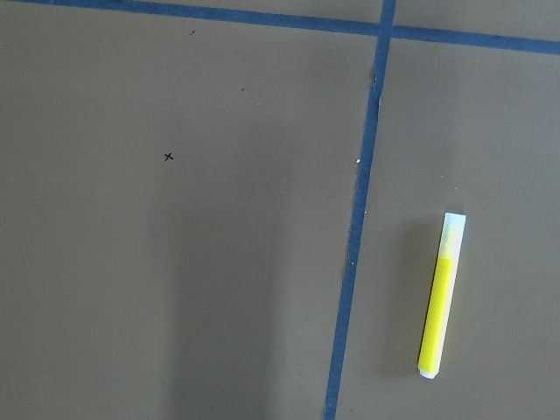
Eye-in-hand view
[request] Compute the depth of the spot at 178,199 in camera coordinates. Use cm. Tell me briefly.
[reply] Depth: 34.8 centimetres.
[request] Less than 10 centimetres between the lens and the spot at 282,115? True or false?
[reply] False
[request] Give me the range from the camera to the spot at 388,288. Use cm. Tell me briefly.
[reply] Somewhere near 33.4 centimetres.
